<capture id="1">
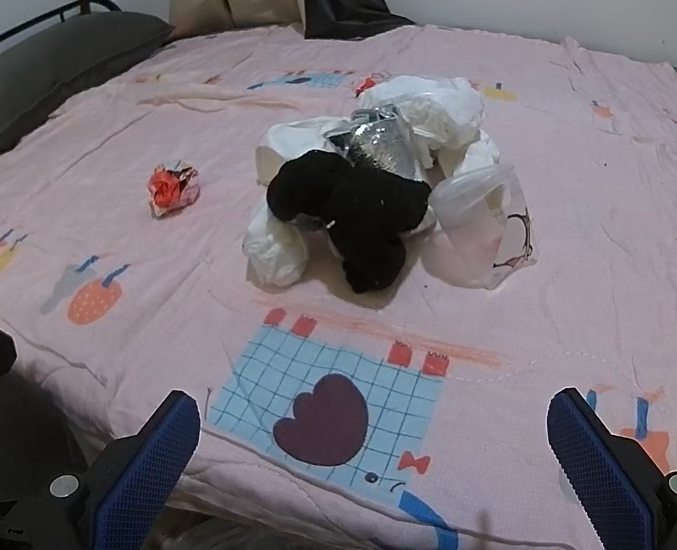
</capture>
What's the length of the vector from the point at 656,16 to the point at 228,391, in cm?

104.2 cm

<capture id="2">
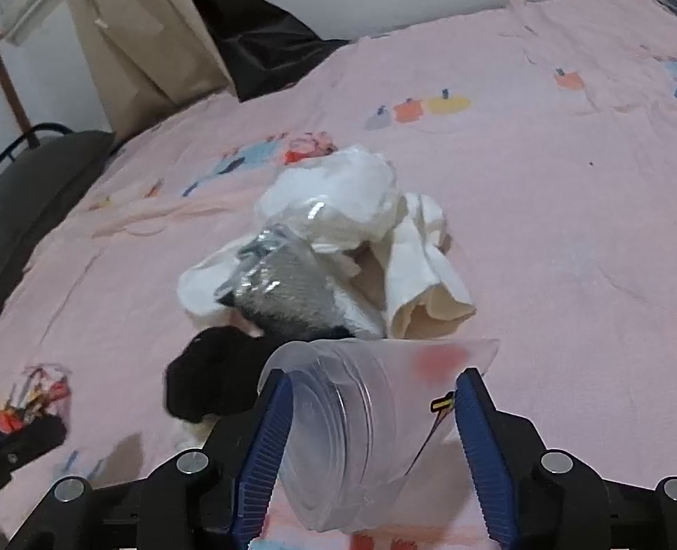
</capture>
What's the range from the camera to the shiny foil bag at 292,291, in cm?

22.5 cm

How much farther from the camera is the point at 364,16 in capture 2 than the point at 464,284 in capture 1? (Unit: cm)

50.3 cm

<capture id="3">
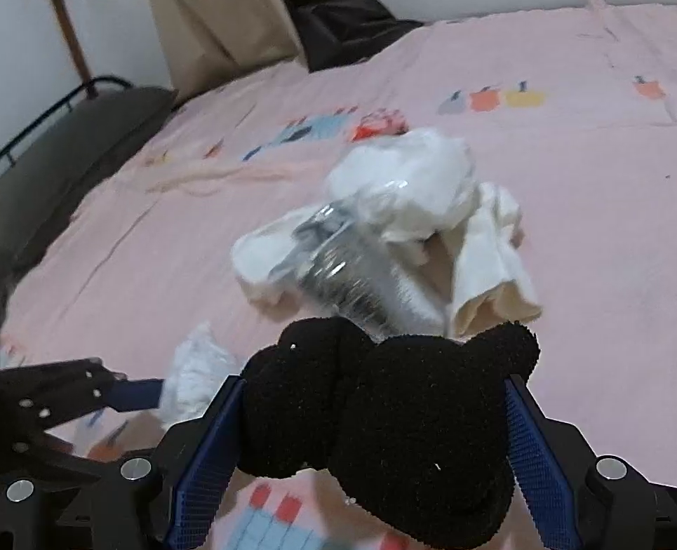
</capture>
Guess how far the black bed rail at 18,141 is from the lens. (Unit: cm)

87.9 cm

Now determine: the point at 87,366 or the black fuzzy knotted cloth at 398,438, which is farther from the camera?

The point at 87,366

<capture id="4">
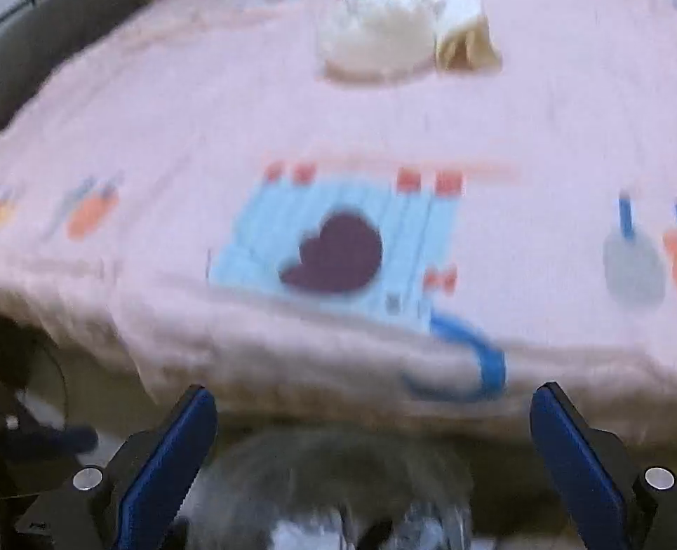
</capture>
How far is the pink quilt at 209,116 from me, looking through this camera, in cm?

32.3 cm

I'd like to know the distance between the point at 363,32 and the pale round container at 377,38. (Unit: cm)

1.0 cm

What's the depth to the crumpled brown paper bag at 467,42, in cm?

26.1 cm

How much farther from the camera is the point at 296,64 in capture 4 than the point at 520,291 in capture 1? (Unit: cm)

8.1 cm

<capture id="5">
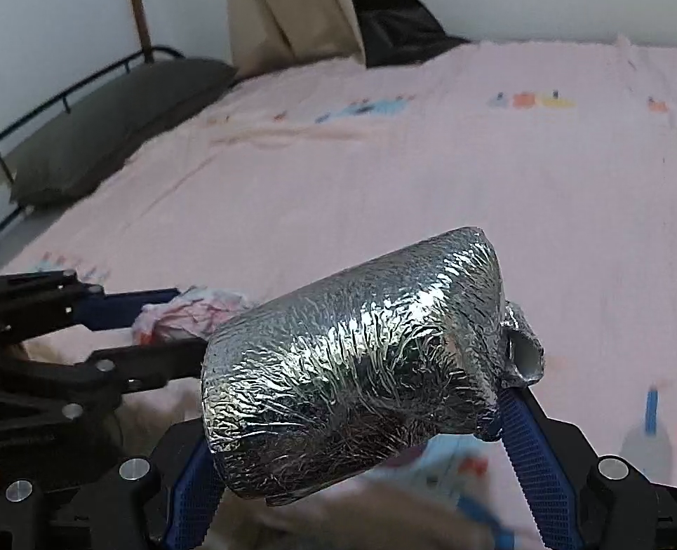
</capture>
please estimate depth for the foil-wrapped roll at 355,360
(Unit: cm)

8.8 cm

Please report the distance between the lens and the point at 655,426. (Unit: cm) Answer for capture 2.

15.3 cm

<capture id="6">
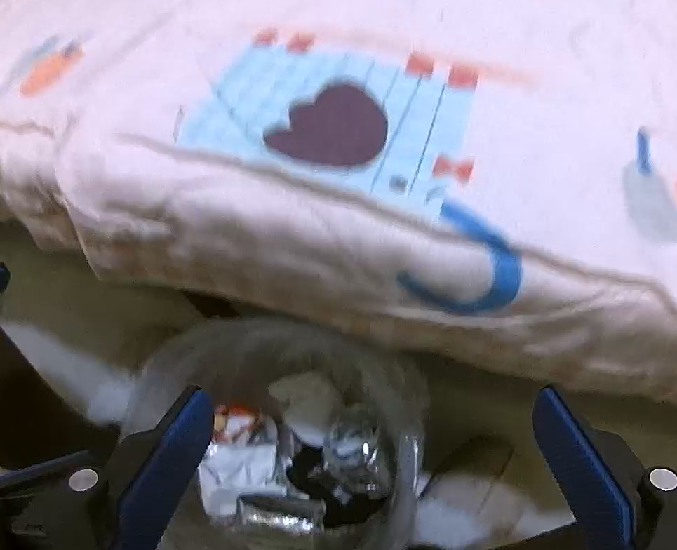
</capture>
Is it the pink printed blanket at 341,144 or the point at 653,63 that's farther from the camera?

The point at 653,63

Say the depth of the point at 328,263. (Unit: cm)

15.4 cm

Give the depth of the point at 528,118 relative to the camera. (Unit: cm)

16.2 cm

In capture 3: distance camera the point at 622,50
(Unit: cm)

40.1 cm

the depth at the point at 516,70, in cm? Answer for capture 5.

61.1 cm

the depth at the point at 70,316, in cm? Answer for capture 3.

45.7 cm

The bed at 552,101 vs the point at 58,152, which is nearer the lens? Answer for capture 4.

The bed at 552,101

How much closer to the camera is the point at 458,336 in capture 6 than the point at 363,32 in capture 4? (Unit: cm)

9.7 cm

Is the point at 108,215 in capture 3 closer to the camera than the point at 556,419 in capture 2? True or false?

False

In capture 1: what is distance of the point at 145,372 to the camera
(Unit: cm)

23.9 cm

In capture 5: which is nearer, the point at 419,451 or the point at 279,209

The point at 419,451

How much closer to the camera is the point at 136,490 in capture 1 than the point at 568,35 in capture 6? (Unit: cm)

12.3 cm

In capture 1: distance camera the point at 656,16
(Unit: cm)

61.2 cm

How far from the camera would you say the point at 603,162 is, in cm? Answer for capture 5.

34.5 cm

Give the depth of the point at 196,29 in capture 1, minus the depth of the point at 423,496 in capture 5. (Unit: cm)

77.2 cm

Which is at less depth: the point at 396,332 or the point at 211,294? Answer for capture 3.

The point at 396,332

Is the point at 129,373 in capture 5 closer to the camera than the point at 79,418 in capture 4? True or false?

True

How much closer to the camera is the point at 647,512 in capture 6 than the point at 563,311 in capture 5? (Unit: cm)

18.2 cm

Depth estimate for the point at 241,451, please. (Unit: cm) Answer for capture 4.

36.5 cm

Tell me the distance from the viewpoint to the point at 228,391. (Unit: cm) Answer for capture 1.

22.8 cm

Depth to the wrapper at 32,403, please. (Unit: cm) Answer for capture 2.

18.7 cm

